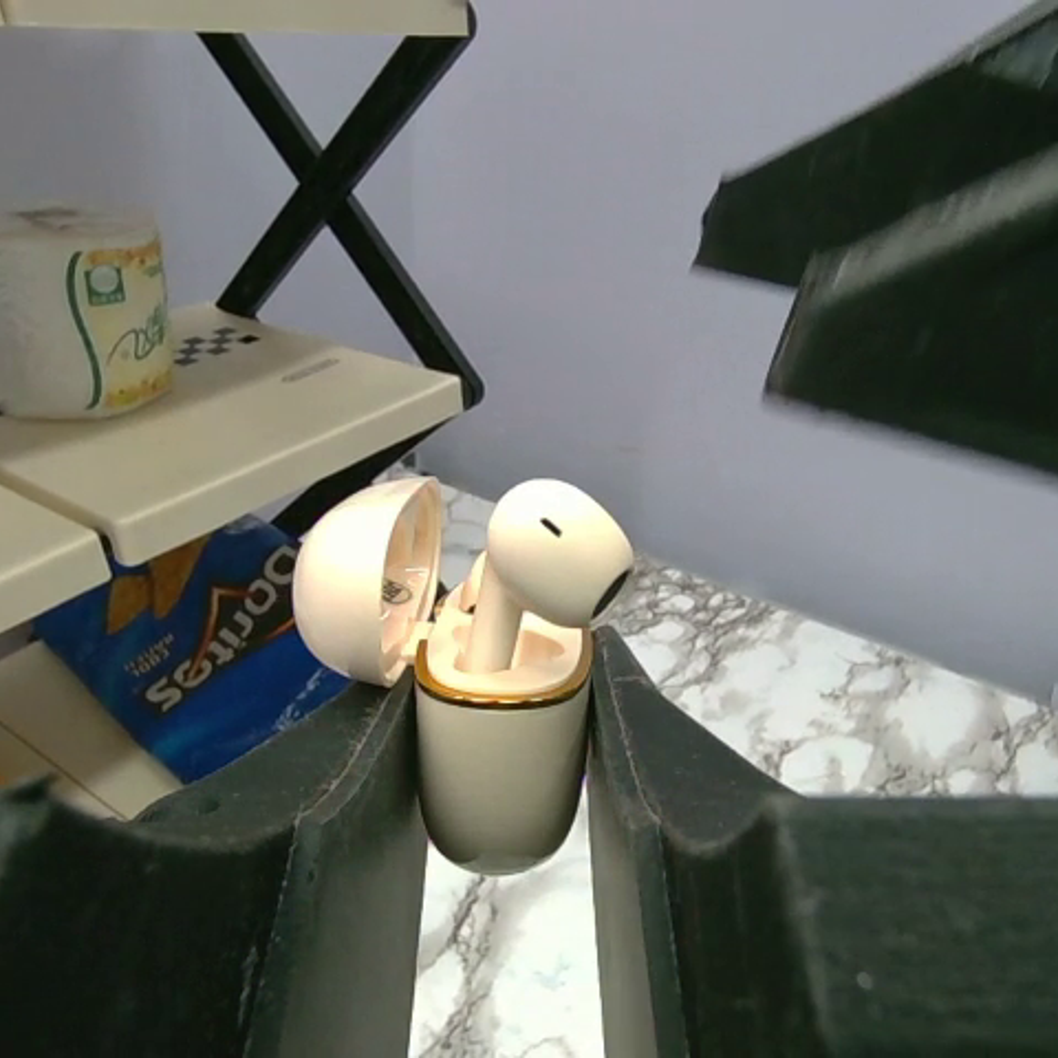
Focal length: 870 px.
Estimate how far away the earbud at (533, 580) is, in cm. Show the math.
True size ≈ 1.5 cm
Edge pixels: (483, 570), (613, 597)
Apparent size = √((613 − 483)² + (597 − 570)²) = 133 px
Distance = focal length × true size ÷ apparent size = 870 × 1.5 ÷ 133 = 9.8 cm
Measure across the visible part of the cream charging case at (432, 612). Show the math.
True size ≈ 5.1 cm
Edge pixels: (356, 494), (570, 828)
Apparent size = √((570 − 356)² + (828 − 494)²) = 397 px
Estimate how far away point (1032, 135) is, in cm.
13.8
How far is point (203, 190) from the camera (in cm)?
63.9
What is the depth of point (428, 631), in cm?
12.4
